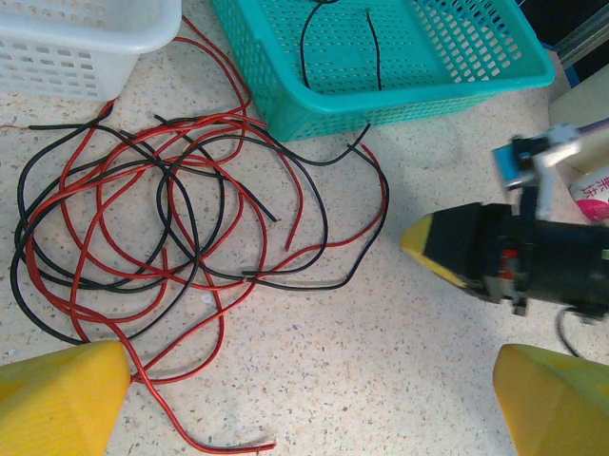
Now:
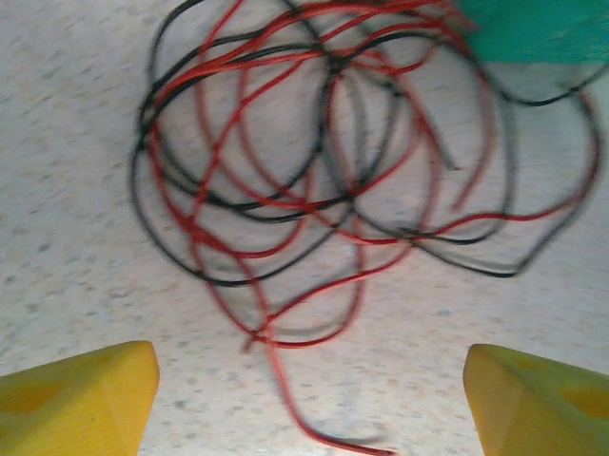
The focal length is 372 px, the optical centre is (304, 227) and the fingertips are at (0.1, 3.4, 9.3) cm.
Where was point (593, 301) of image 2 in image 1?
[408, 290]
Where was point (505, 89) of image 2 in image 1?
[305, 157]
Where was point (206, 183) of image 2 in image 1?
[80, 274]
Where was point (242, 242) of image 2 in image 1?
[118, 311]
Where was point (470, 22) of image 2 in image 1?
[264, 121]
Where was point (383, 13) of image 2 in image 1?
[197, 127]
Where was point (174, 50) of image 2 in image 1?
[39, 183]
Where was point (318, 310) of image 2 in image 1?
[190, 349]
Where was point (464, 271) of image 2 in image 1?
[303, 292]
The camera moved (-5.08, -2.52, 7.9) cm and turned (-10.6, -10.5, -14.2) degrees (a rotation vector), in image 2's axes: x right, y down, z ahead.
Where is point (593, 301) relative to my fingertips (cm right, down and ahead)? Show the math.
Match in image 1: (408, 290)
Lens distortion: small
With the camera's turn undone = (408, 290) rotated by (10.6, 10.5, 14.2) degrees = (471, 256)
Disparity in x = 471 - 593 = -122 px
Pixels from centre = 471 - 304 = 167 px
Depth = (focal length * move right - pixels from centre * move ahead) / disparity = (372 * (-5.08) - 167 * 7.9) / (-122) = (-1889.76 - 1319.3) / (-122) = -3209.06 / (-122) = 26.3 cm
Right of the camera: about 20.7 cm
Down from the camera: about 5.3 cm
From the fingertips = (right, down, depth) - fingertips = (20.7, 5.3, 26.3) - (0.1, 3.4, 9.3) = (20.6, 1.9, 17.0) cm
Between the fingers? no
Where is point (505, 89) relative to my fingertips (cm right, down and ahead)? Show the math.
Match in image 1: (305, 157)
Lens distortion: small
With the camera's turn undone = (305, 157) rotated by (10.6, 10.5, 14.2) degrees = (403, 92)
Disparity in x = 403 - 505 = -102 px
Pixels from centre = 403 - 304 = 99 px
Depth = (focal length * move right - pixels from centre * move ahead) / disparity = (372 * (-5.08) - 99 * 7.9) / (-102) = (-1889.76 - 782.1) / (-102) = -2671.86 / (-102) = 26.2 cm
Right of the camera: about 14.4 cm
Down from the camera: about -9.8 cm
From the fingertips = (right, down, depth) - fingertips = (14.4, -9.8, 26.2) - (0.1, 3.4, 9.3) = (14.3, -13.2, 16.9) cm
Between the fingers? no
